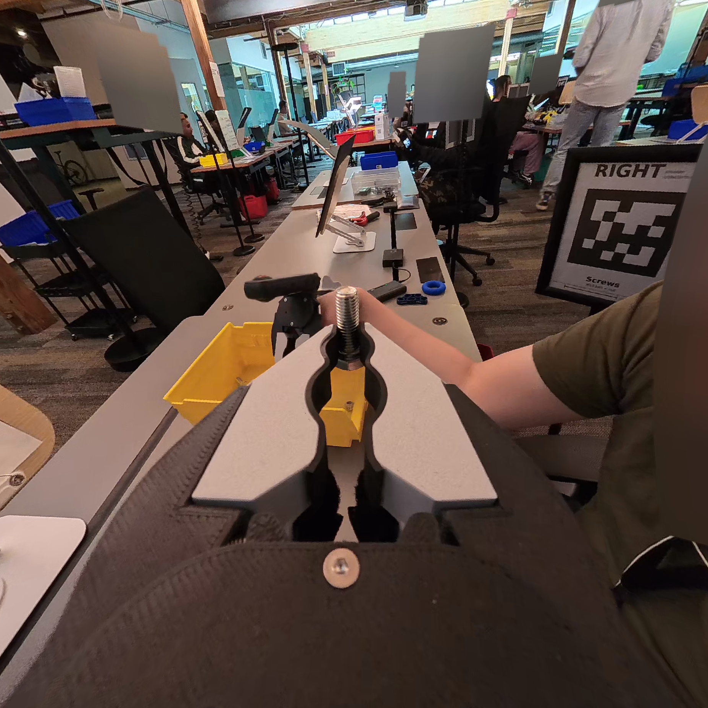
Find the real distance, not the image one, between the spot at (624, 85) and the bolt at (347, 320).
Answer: about 377.0 cm
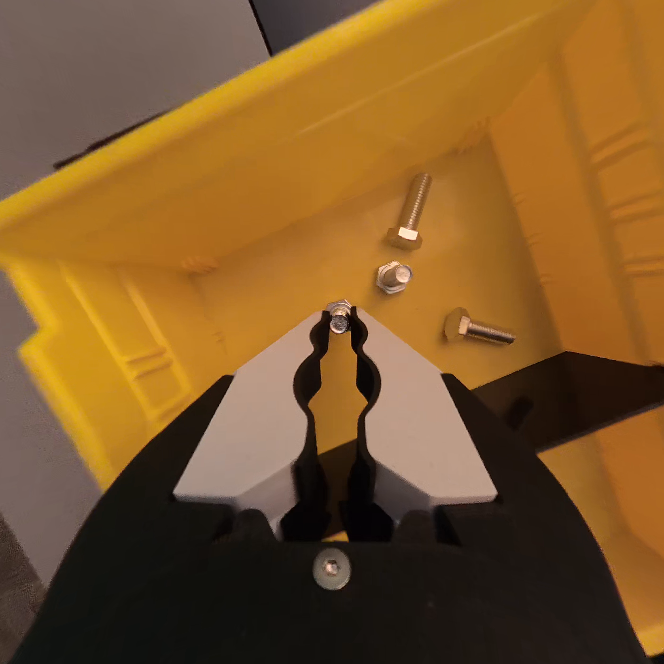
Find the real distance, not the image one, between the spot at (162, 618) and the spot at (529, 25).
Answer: about 17.3 cm
